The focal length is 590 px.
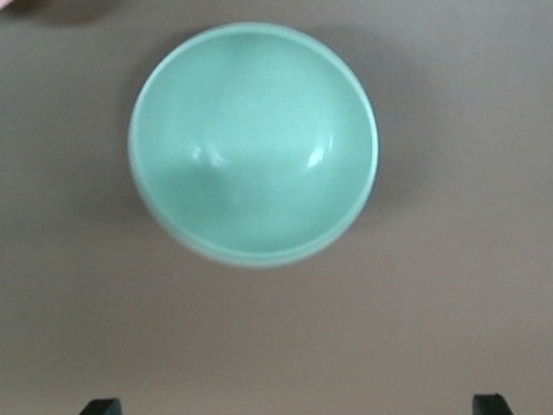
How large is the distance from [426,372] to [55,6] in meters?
0.349

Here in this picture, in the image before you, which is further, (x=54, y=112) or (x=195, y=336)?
(x=195, y=336)

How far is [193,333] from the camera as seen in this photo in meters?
0.434

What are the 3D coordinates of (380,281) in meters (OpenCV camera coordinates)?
(0.073, 0.051, 0.410)

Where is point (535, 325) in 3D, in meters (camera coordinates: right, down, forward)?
(0.187, 0.085, 0.413)

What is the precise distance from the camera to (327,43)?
358 mm

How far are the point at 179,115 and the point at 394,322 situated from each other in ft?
0.676

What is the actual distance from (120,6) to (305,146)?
0.137 m

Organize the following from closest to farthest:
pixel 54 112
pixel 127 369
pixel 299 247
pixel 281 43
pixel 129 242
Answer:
pixel 281 43
pixel 299 247
pixel 54 112
pixel 129 242
pixel 127 369

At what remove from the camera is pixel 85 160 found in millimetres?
394

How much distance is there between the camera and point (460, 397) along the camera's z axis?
0.440 m

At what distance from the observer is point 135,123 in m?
0.341

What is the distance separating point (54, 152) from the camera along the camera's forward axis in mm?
393

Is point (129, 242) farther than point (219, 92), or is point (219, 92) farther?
point (129, 242)

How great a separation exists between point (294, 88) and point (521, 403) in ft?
0.966

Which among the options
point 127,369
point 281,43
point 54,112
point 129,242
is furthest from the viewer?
point 127,369

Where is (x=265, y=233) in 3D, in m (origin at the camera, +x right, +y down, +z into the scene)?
(-0.006, 0.016, 0.370)

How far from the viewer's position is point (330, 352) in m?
0.432

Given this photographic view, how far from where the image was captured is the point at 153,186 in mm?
355

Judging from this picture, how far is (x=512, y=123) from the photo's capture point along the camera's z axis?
0.364m

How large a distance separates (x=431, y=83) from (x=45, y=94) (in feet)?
0.786

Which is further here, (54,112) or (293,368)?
(293,368)

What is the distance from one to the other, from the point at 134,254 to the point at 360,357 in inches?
6.94
